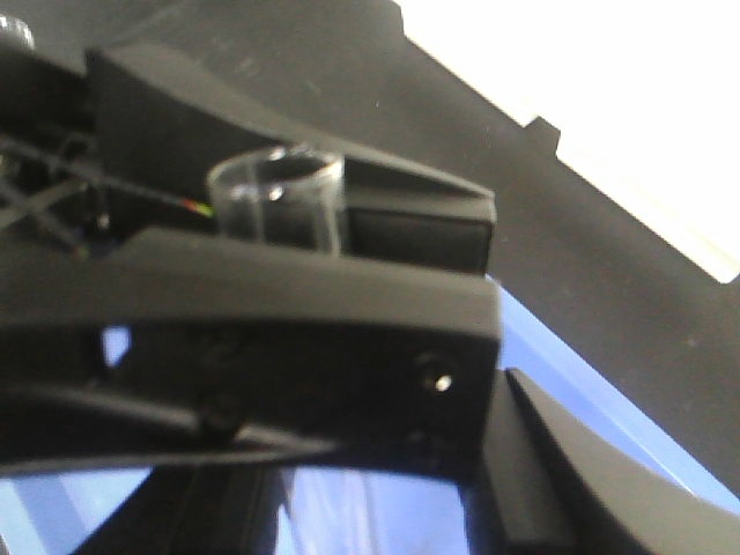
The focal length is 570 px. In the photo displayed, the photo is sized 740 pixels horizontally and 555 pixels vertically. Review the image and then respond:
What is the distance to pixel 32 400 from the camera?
0.064 metres

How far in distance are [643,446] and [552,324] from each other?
3.32 inches

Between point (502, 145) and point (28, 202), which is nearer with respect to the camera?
point (28, 202)

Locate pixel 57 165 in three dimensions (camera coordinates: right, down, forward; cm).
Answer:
(-6.0, -1.9, 11.2)

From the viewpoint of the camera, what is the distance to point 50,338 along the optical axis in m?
0.060

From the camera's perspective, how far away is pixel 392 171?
107mm

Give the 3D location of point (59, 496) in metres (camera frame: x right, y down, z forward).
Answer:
(-0.158, 0.120, 0.295)

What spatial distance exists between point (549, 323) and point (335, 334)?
298 millimetres

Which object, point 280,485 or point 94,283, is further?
point 280,485

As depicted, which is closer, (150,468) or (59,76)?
(150,468)

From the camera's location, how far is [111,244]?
10.9cm

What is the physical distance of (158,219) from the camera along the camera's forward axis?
0.108 metres

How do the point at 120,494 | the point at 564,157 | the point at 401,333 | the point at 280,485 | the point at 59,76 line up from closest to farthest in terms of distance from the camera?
the point at 401,333 < the point at 280,485 < the point at 59,76 < the point at 120,494 < the point at 564,157

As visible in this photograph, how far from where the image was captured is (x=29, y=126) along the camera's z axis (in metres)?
0.116

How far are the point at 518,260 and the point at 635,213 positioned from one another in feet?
0.259

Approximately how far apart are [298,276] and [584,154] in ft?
1.130

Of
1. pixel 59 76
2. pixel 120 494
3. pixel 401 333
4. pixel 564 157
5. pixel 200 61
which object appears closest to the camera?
pixel 401 333

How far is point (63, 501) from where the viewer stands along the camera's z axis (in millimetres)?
295

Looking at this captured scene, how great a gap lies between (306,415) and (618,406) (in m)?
0.262

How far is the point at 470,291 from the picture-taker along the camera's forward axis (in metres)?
0.067

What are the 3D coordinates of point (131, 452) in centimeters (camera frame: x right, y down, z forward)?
(-2.7, 2.2, 6.7)

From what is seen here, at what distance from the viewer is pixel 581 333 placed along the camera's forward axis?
334 mm
